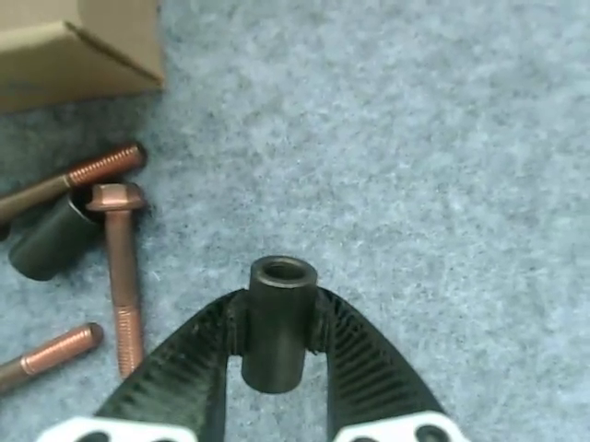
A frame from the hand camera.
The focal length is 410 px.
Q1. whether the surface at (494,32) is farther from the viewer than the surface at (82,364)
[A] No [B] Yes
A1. [A]

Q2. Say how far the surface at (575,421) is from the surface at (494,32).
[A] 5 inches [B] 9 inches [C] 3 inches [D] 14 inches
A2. [A]

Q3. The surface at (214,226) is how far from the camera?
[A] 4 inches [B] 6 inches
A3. [B]

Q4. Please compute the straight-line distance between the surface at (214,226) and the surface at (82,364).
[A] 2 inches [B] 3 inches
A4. [B]

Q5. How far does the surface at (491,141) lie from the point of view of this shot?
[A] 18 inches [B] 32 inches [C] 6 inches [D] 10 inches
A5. [C]

